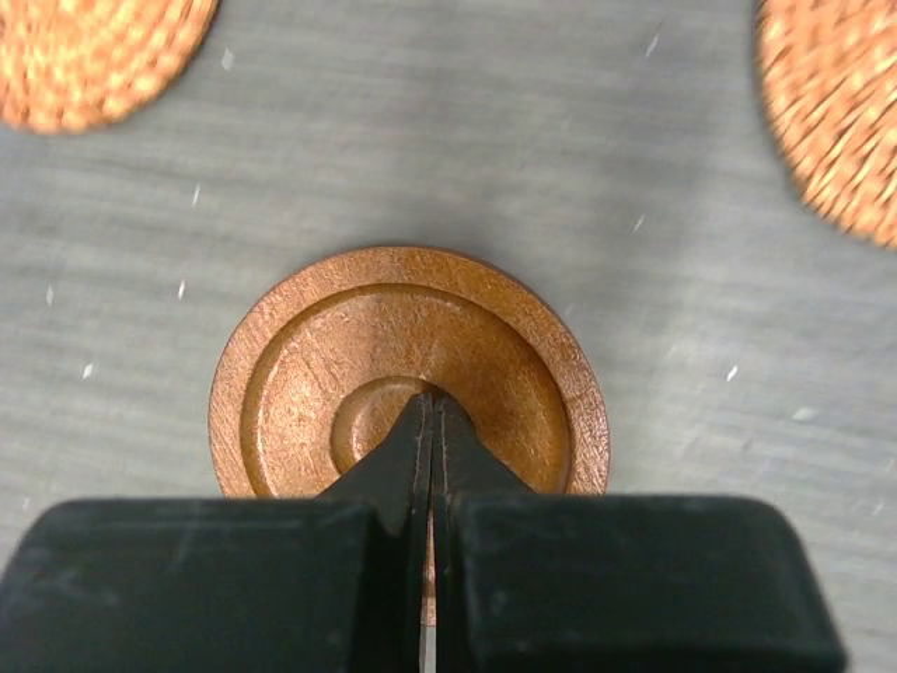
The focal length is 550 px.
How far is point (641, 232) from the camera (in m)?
0.14
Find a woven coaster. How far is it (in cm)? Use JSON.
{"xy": [81, 62], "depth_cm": 14.0}
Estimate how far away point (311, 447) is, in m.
0.15
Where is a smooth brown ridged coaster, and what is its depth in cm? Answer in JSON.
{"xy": [374, 325], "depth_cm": 14.4}
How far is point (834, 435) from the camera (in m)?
0.14
